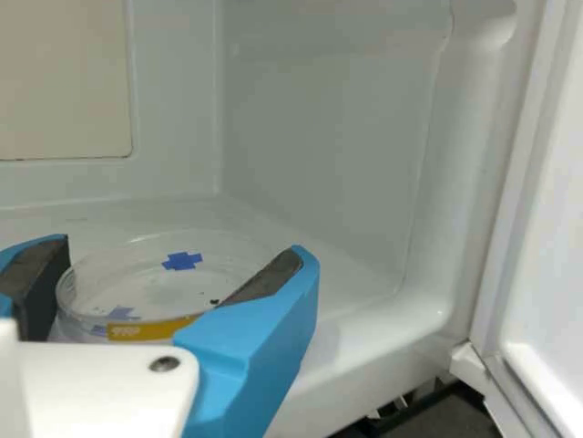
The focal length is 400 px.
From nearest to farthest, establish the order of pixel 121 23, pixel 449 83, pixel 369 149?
pixel 449 83, pixel 369 149, pixel 121 23

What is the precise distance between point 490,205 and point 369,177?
7.1 cm

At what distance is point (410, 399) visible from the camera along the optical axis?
20.3cm

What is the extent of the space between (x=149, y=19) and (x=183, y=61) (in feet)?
0.134

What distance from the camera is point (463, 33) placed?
178 mm

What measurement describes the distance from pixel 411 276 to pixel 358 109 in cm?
10.2

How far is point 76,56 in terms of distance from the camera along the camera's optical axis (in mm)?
309

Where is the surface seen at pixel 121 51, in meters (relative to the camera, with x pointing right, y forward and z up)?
(-0.141, 0.326, 0.136)

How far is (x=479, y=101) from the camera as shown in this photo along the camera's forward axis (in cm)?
17.3

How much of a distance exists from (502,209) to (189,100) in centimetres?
28.9

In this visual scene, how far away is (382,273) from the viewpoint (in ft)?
0.765

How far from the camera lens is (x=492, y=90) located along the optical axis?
169 mm

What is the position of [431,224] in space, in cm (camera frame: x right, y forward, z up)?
(6.8, 19.8, -0.3)

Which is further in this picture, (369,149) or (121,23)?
(121,23)

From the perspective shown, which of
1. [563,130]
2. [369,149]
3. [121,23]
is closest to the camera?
[563,130]

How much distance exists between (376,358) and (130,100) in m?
0.290

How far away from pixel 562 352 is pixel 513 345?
0.026 m

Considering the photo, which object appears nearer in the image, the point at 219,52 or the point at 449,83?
the point at 449,83

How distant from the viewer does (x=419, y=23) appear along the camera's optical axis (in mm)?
195

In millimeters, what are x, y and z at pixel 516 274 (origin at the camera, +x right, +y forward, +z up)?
(94, 170, -23)

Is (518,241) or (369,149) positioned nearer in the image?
(518,241)

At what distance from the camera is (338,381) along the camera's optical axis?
0.170 metres

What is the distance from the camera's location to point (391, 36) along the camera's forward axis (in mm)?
211
